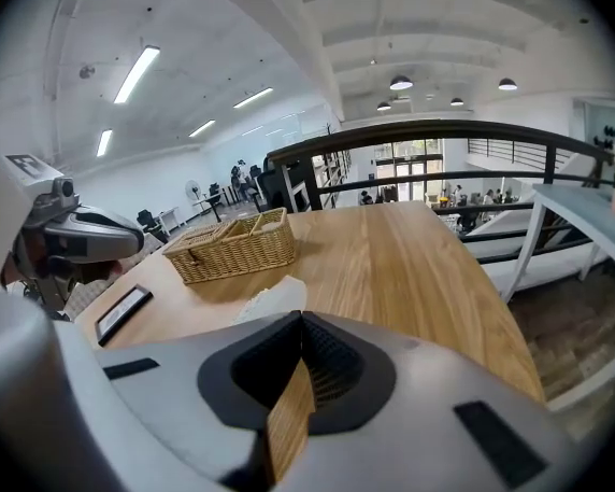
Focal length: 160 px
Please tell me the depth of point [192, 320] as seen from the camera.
0.265 metres
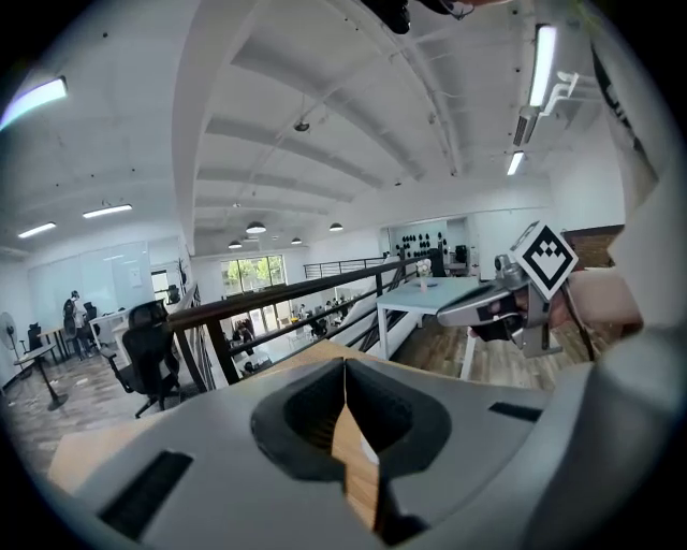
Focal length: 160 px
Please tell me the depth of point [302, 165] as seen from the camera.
3.878 metres
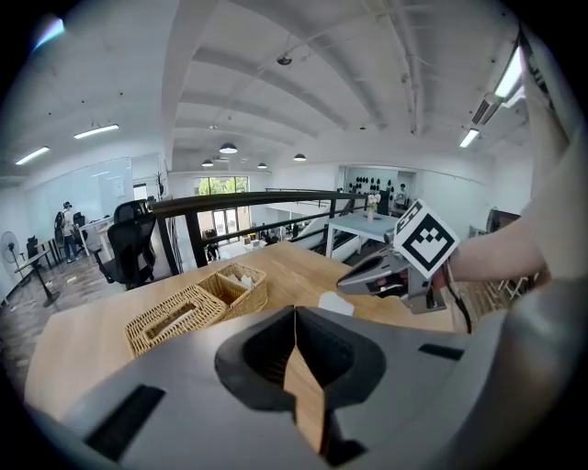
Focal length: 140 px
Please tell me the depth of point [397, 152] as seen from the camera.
3.932 metres
